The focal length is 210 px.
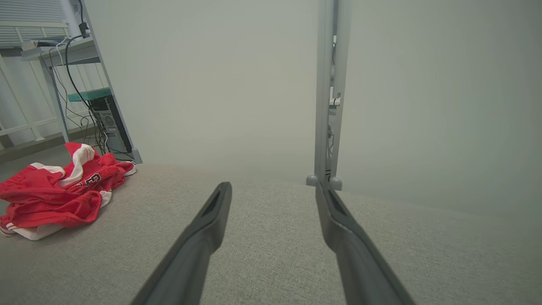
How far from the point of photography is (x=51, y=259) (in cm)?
26.8

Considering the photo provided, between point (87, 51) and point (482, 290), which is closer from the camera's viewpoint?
point (482, 290)

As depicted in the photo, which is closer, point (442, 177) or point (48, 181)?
point (48, 181)

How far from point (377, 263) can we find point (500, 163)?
2.106 feet

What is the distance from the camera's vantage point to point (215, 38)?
63.3 centimetres

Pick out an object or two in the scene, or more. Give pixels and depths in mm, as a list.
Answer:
- shorts [55,198]: 312 mm

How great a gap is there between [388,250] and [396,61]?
1.448ft

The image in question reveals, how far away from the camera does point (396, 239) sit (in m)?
0.268

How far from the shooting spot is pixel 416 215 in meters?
0.320

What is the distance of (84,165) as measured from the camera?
0.389m

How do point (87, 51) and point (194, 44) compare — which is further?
point (87, 51)

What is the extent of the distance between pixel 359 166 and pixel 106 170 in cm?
62.7

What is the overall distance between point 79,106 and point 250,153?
6.977 feet

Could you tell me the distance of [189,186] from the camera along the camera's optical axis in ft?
1.409

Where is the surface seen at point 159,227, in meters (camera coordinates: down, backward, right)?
(0.088, -0.310, -0.167)

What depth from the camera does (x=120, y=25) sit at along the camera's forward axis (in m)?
0.762

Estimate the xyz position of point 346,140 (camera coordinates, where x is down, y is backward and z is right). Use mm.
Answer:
(-85, -609, 219)

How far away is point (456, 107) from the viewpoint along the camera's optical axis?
0.460 metres
